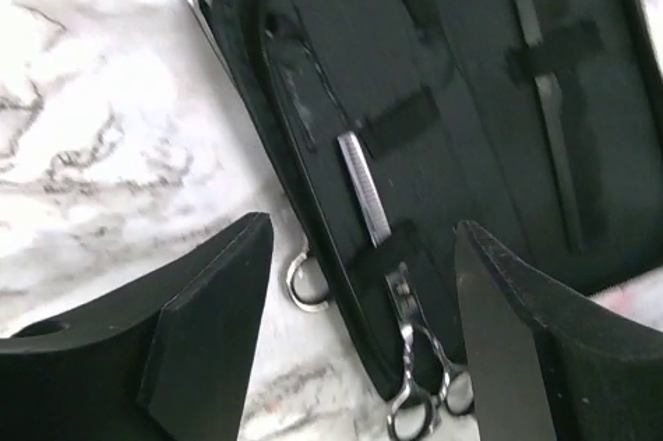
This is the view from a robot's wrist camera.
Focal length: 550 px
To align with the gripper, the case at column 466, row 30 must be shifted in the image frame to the left.
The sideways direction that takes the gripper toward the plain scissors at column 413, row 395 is right.
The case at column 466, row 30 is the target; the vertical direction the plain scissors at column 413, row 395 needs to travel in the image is up.
